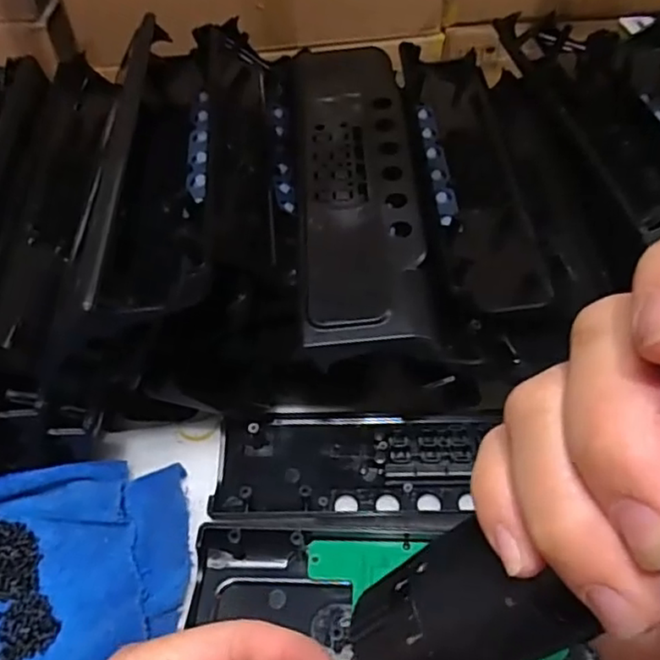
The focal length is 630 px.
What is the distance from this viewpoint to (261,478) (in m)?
0.344

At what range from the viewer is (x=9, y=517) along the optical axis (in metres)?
0.329

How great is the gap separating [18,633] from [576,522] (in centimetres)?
28.5

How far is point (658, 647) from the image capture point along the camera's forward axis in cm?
13.5

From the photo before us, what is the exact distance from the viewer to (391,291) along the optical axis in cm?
30.2

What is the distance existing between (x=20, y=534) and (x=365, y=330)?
0.676 ft

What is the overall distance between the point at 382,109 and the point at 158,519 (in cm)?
26.9

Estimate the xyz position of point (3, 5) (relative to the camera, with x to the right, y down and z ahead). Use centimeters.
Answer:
(-52.7, -52.6, 101.7)

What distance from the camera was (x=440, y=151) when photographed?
40.6 cm

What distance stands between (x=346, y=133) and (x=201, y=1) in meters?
0.653

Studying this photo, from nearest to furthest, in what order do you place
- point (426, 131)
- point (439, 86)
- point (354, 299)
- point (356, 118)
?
point (354, 299) → point (356, 118) → point (426, 131) → point (439, 86)

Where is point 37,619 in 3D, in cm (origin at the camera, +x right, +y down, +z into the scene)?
(-13.7, 13.6, 30.0)

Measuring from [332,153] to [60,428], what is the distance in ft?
0.686

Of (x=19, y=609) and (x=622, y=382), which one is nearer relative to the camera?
(x=622, y=382)

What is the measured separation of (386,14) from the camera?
93.3cm

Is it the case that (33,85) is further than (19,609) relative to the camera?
Yes

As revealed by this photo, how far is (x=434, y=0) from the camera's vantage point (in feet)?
3.059

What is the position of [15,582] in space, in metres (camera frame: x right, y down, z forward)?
(-0.153, 0.123, 0.311)

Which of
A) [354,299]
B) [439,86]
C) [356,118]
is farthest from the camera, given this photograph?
[439,86]

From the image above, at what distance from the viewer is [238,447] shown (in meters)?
0.354

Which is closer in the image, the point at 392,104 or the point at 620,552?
the point at 620,552

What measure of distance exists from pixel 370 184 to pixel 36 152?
19.9 centimetres

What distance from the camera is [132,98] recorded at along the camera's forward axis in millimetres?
337
